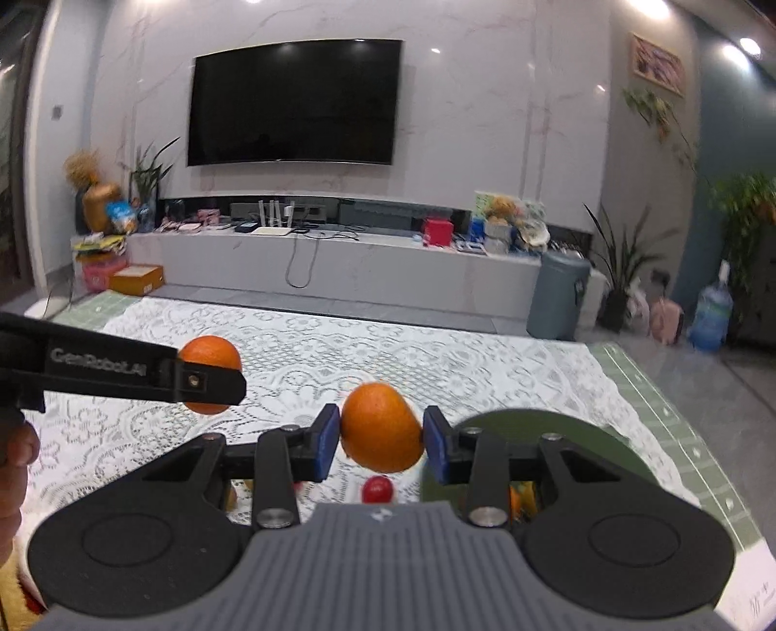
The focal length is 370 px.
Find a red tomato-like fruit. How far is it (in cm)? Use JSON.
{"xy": [378, 489], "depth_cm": 27.8}
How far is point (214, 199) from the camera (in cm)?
200.0
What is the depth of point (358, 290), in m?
1.830
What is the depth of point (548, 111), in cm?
159.0
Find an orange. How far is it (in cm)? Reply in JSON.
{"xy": [378, 425], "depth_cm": 13.5}
